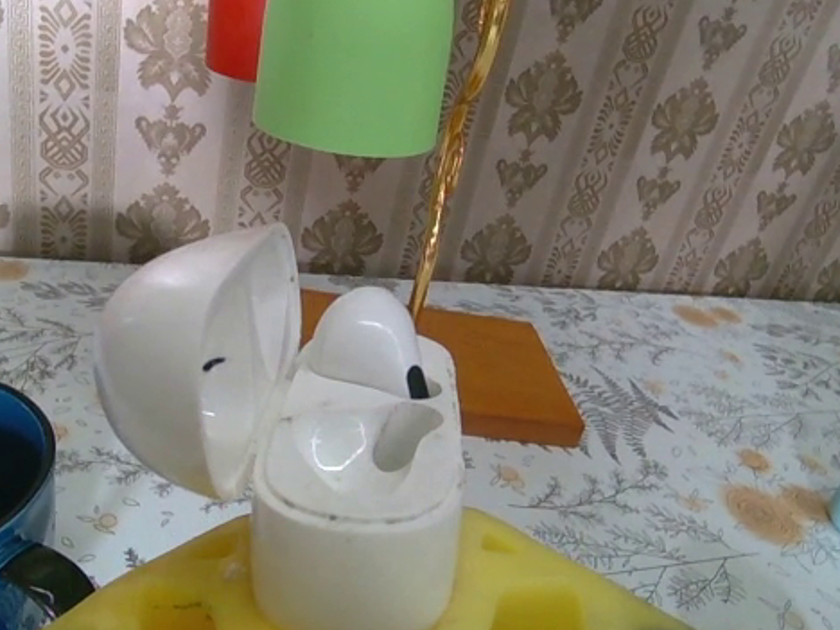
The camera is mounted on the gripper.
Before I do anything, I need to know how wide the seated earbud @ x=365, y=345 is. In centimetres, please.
around 1.3 centimeters

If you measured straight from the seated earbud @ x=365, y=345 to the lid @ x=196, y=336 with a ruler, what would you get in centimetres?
around 2.5 centimeters

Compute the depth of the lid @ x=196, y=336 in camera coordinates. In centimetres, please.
around 6.3 centimeters

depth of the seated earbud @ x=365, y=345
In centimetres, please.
around 8.2 centimeters

